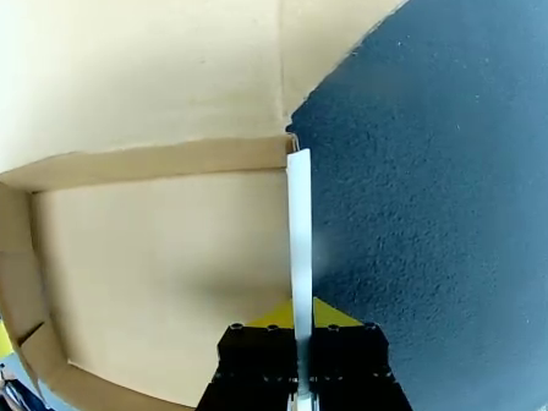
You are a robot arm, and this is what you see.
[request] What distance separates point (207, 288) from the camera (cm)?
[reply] Point (207, 288) sits about 10.9 cm away.
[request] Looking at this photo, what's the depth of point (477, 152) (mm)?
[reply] Depth: 91 mm.
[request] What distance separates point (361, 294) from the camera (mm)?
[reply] 101 mm.
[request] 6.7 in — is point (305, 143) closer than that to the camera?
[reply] Yep
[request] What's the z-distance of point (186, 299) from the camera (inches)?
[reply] Point (186, 299) sits about 4.4 in away.
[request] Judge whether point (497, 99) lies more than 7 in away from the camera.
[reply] Nope
